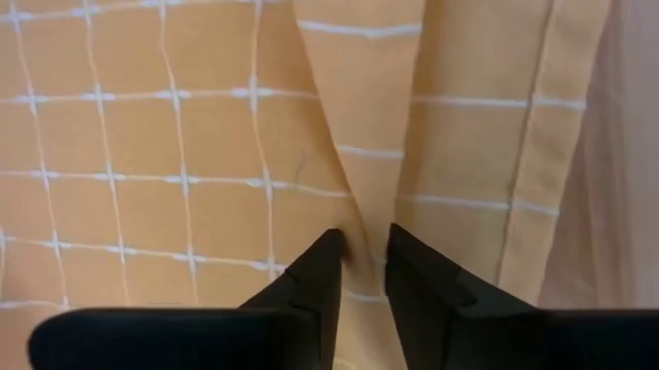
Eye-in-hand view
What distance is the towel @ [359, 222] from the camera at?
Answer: 4.4 inches
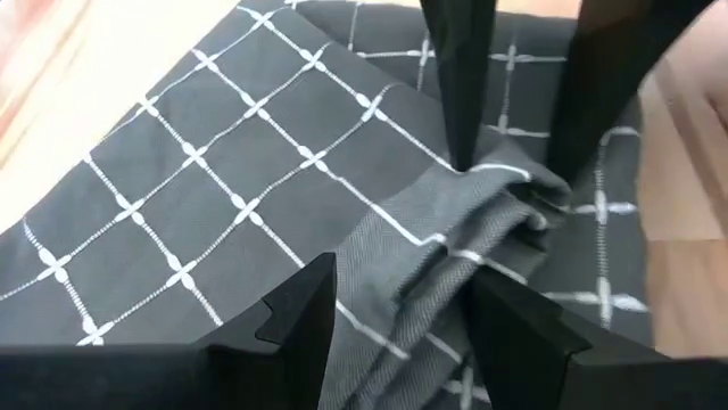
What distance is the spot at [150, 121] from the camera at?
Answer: 5.9 inches
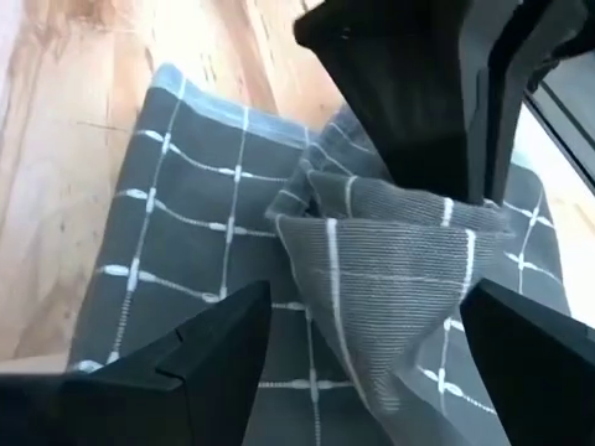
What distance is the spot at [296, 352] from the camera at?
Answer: 5.9 inches
